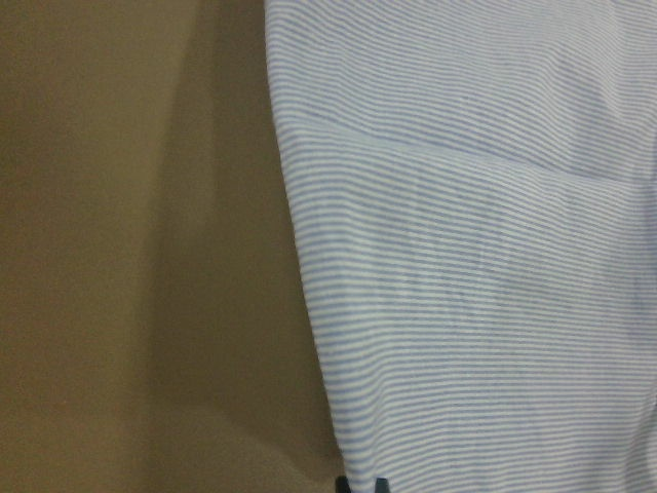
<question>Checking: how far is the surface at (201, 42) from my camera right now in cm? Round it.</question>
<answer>Around 18 cm.</answer>
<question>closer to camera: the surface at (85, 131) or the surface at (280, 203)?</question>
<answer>The surface at (85, 131).</answer>
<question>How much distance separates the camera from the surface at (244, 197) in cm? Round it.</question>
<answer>Around 19 cm.</answer>
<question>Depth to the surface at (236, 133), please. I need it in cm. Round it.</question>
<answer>Around 19 cm.</answer>
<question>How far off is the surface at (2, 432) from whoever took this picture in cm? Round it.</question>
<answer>Around 16 cm.</answer>
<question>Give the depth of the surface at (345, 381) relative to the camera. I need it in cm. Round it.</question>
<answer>Around 17 cm.</answer>
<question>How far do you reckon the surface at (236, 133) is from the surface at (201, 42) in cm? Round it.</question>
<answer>Around 4 cm.</answer>
